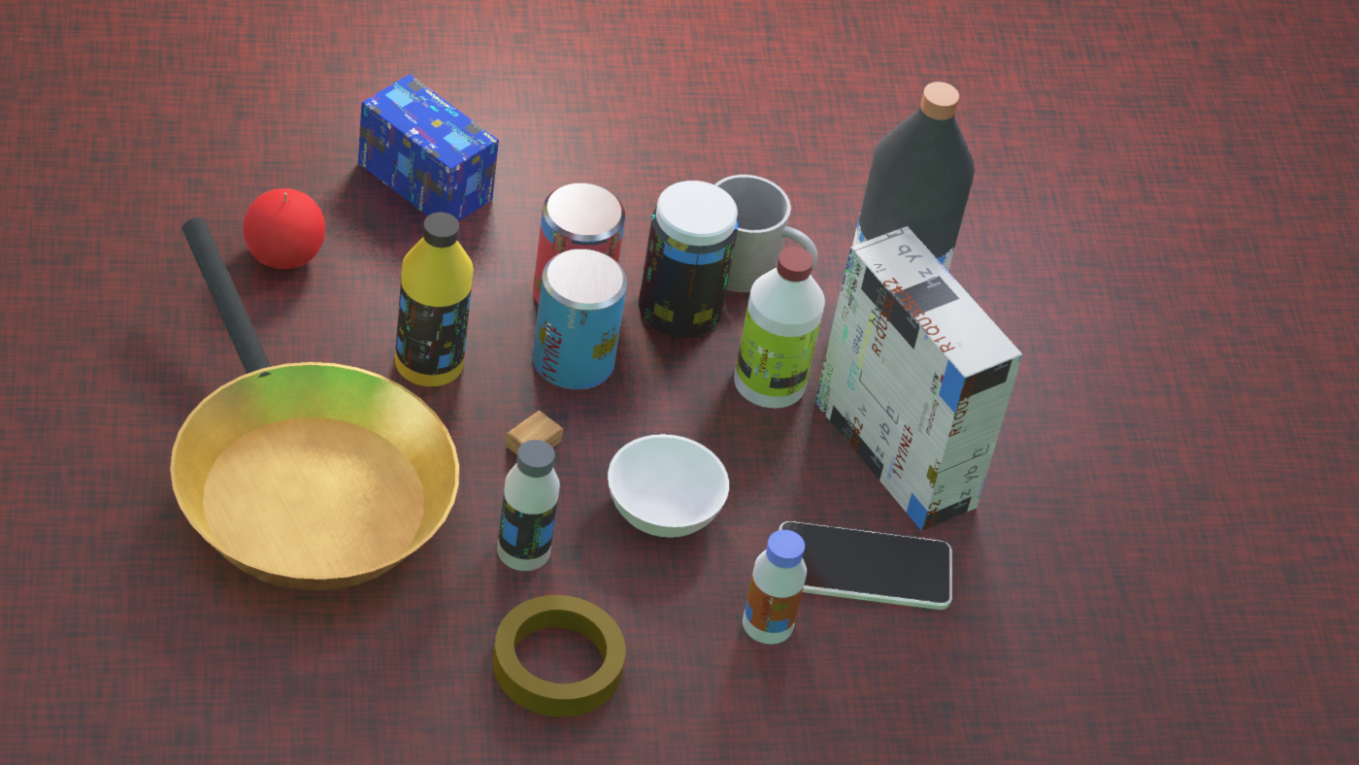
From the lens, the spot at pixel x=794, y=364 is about 8.6 ft away.
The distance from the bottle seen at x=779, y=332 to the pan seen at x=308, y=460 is 1.4 ft.
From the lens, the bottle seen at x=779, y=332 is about 8.5 ft away.
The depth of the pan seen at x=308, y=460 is 8.4 ft.
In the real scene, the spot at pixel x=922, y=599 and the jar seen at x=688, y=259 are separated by 1.2 ft, point to point.
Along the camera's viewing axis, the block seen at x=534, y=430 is 8.5 ft out.
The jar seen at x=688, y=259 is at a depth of 8.6 ft.
